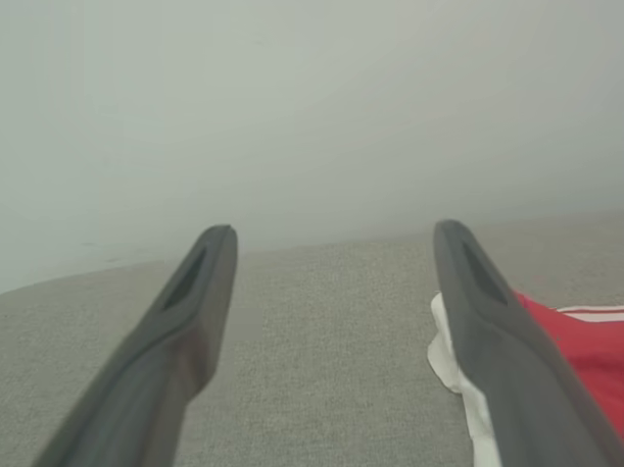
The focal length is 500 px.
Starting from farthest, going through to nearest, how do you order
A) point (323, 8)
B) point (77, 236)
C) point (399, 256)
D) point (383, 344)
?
point (77, 236) > point (323, 8) > point (399, 256) > point (383, 344)

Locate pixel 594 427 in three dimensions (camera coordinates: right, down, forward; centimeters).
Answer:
(3.5, 2.4, 5.9)

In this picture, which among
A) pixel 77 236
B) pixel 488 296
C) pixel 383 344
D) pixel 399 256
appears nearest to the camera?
pixel 488 296

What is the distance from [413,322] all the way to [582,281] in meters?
0.13

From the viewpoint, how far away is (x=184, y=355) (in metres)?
0.08

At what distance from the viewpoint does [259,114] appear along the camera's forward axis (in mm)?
567

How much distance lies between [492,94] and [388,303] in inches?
12.61

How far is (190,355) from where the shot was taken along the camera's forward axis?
0.269 feet

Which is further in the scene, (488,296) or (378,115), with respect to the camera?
(378,115)

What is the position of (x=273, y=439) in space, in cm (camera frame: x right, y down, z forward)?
(-1.9, 10.6, 26.6)

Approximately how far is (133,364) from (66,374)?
0.31 metres

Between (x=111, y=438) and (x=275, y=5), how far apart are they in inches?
20.36

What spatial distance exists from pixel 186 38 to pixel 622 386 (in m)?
0.50

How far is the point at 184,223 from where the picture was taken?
640 mm

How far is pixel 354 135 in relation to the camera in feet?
1.88

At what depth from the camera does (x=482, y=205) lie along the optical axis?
609 mm

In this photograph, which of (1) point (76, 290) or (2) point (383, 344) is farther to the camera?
(1) point (76, 290)

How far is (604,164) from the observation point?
57.8cm

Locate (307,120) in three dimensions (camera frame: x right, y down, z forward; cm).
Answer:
(-0.4, -12.9, 56.8)

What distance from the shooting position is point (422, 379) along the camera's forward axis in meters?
0.28

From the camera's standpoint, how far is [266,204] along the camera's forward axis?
622 mm

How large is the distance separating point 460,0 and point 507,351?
51.8cm

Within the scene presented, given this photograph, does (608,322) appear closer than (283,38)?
Yes
